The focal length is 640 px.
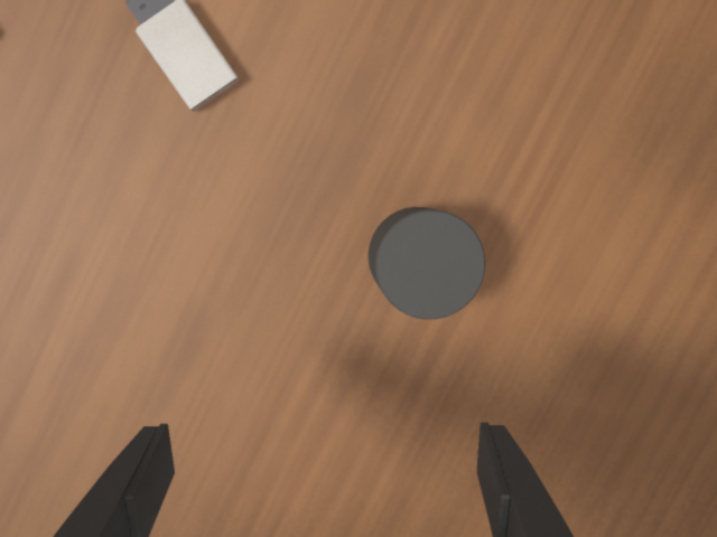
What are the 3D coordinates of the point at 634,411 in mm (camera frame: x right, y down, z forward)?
(107, 55, 246)

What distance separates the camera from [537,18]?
22.4 cm

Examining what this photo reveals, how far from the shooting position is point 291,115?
222mm

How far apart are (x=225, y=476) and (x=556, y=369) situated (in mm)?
131

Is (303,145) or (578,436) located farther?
(578,436)

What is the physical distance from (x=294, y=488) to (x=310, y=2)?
0.18 m

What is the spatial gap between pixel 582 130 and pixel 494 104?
0.03m

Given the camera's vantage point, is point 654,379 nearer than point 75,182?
No

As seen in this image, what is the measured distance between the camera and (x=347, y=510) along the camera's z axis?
24.3 centimetres

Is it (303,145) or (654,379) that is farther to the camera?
(654,379)

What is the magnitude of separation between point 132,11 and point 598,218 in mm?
177

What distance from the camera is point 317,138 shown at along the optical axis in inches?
8.81

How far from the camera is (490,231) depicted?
0.23 meters

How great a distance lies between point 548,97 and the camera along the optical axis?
8.97 inches

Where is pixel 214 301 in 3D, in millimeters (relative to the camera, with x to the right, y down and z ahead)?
(-52, 12, 229)

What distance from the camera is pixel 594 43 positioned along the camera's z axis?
0.743ft

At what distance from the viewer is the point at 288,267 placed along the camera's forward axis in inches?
9.01
